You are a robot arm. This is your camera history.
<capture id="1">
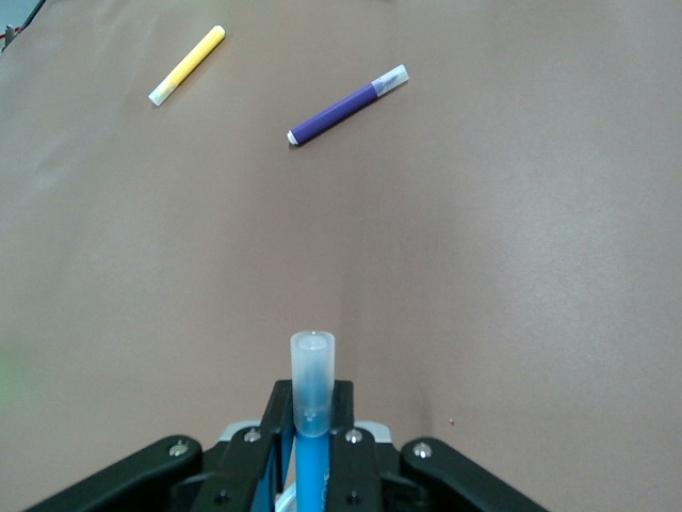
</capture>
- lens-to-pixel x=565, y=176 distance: 31.2 cm
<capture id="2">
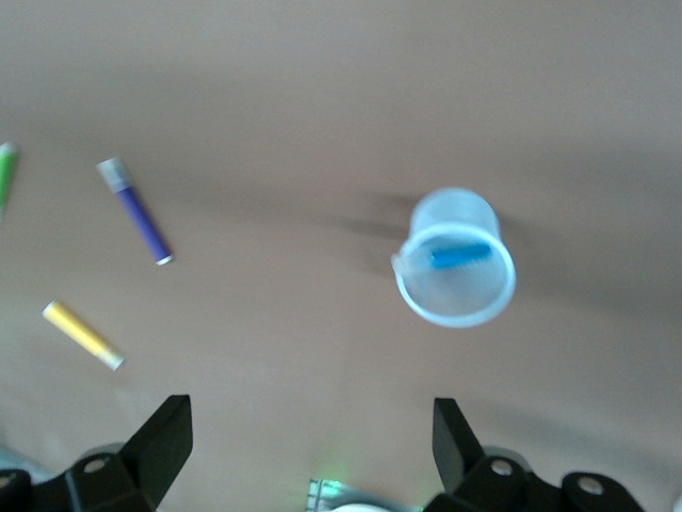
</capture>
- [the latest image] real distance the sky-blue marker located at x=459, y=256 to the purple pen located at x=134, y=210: 36.6 cm
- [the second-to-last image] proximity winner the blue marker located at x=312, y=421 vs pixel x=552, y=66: the blue marker located at x=312, y=421
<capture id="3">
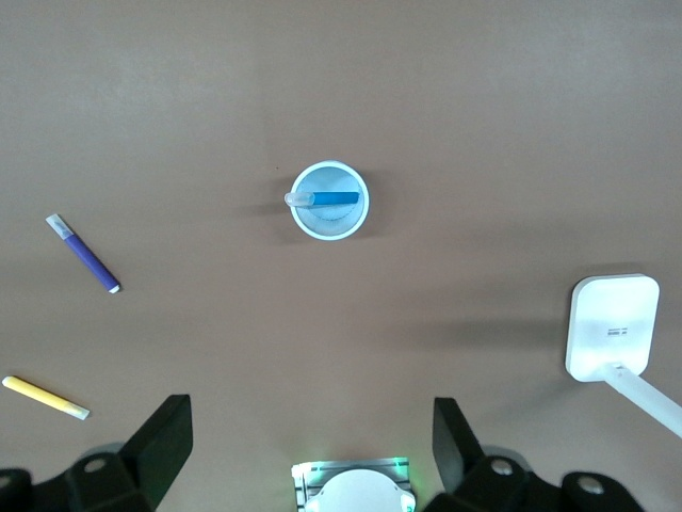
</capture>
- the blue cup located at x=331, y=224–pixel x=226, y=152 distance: 17.2 cm
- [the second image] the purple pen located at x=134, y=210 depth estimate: 47.6 cm
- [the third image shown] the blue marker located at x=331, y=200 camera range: 51.5 cm
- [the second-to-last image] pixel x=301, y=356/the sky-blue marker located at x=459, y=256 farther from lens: pixel x=301, y=356
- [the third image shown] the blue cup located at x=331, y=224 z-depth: 53.5 cm
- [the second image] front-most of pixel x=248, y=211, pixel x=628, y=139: pixel x=628, y=139
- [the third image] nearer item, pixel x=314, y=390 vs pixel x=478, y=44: pixel x=478, y=44
